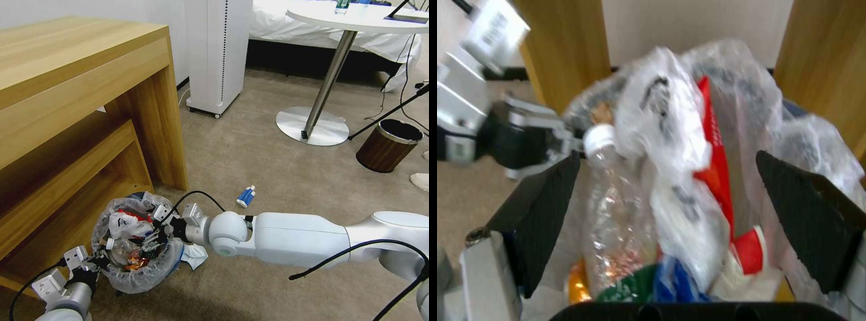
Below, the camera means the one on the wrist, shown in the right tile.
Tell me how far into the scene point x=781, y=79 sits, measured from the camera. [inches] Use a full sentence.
Point x=781, y=79 sits 25.9 inches from the camera.
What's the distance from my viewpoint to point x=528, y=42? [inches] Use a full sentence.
The camera sees point x=528, y=42 at a depth of 13.3 inches.
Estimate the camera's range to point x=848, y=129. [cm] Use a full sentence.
Along the camera's viewing axis, point x=848, y=129 is 42.8 centimeters out.
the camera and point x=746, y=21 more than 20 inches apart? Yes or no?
Yes
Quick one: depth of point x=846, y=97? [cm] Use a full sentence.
The distance between the lens and point x=846, y=97 is 42.9 centimeters.
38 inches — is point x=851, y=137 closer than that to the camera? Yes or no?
Yes
